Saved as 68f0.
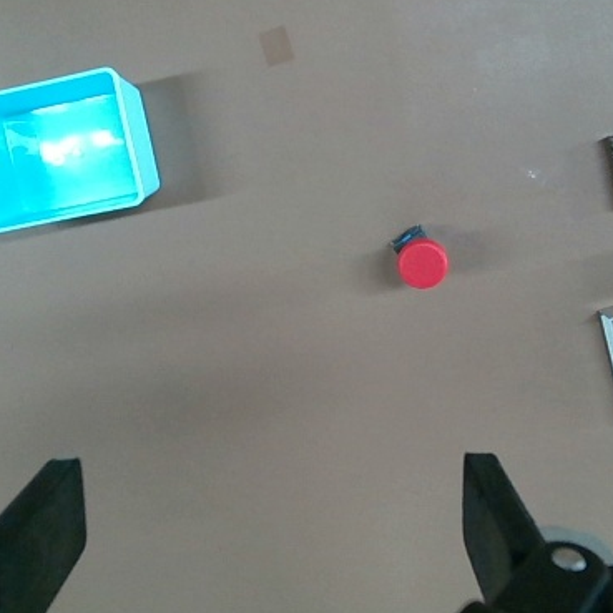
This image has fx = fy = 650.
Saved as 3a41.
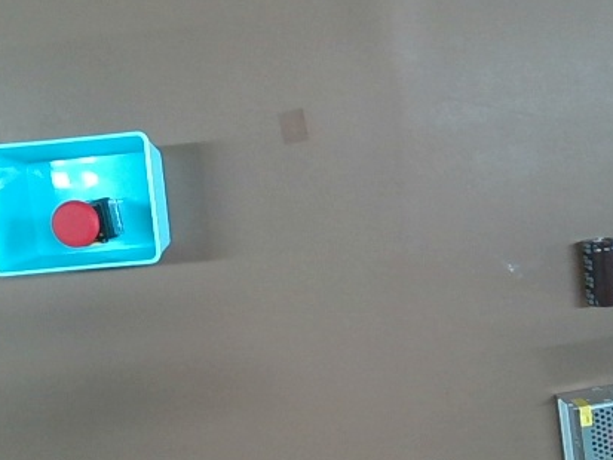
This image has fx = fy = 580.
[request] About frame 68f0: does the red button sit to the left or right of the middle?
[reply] Right
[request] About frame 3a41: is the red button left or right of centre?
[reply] Left
